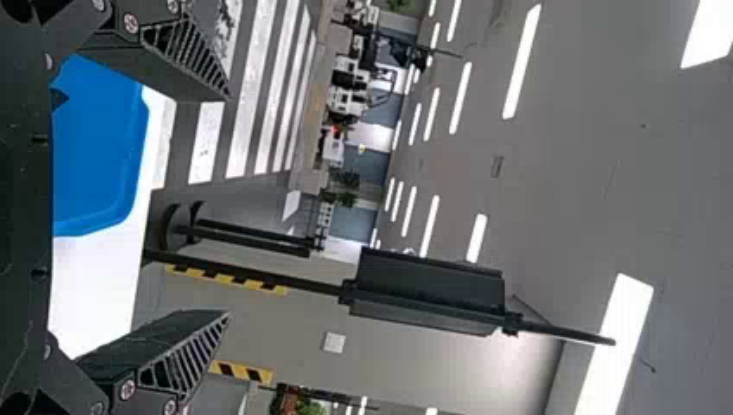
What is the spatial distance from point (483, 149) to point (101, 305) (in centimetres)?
471.4

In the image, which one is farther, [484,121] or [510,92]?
[484,121]

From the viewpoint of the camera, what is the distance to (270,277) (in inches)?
64.14

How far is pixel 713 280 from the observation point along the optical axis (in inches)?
63.41

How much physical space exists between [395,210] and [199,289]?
687.6 centimetres

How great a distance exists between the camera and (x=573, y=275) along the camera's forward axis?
8.325 feet

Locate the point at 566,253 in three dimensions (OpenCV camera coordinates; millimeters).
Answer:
(1418, 342, 2658)

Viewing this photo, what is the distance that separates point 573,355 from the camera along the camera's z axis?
2.331m

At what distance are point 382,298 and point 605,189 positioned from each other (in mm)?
1731

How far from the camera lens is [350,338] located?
2.362m

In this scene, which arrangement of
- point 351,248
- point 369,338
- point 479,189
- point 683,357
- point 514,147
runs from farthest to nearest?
point 351,248, point 479,189, point 514,147, point 369,338, point 683,357

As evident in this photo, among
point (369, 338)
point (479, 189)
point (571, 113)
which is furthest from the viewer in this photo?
point (479, 189)

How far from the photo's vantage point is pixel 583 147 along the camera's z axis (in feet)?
8.930

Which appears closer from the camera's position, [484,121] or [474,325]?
[474,325]

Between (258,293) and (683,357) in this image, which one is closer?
(683,357)

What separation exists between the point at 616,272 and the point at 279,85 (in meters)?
3.603

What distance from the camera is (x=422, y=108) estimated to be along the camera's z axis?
8.501 metres

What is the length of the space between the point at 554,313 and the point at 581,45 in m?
2.156

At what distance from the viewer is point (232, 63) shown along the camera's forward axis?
2.705m

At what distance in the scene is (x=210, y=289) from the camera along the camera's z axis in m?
2.293

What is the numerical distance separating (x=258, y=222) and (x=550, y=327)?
3.458 meters

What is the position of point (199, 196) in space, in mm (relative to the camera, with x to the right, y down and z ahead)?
(-1158, -63, 2579)

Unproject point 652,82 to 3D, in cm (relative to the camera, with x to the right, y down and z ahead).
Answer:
(169.0, -73.2, 219.8)
